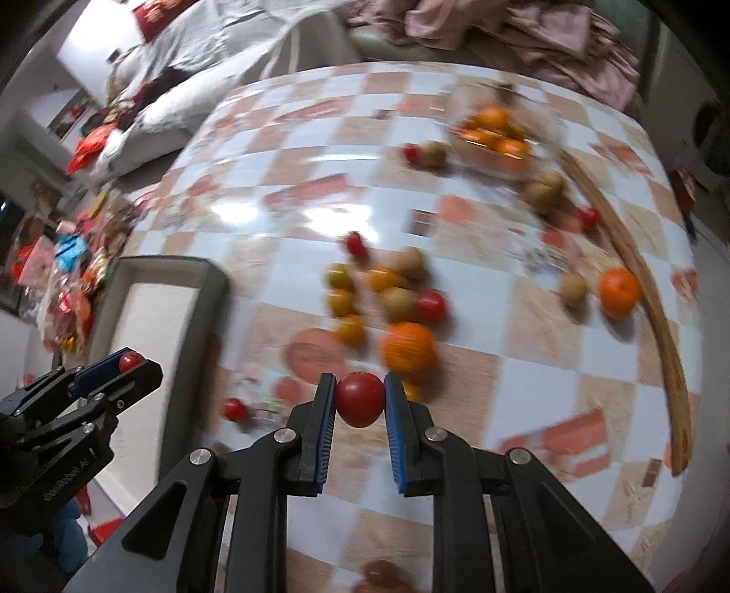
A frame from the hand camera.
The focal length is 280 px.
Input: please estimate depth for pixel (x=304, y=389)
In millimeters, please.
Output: In camera coordinates, pixel (x=304, y=389) has a depth of 199 millimeters.
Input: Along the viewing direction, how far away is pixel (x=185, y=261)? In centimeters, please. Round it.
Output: Relative to the camera, pixel (x=185, y=261) sits at a depth of 24 centimeters.
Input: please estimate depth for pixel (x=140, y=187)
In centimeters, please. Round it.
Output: The z-distance from the camera to pixel (x=140, y=187) is 141 centimeters.
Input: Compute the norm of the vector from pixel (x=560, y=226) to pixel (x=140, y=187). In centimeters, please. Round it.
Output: The 3D distance between pixel (x=560, y=226) and pixel (x=140, y=187) comes to 227 centimeters.
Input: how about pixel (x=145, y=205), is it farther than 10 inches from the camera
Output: yes
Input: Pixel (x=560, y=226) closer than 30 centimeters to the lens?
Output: yes
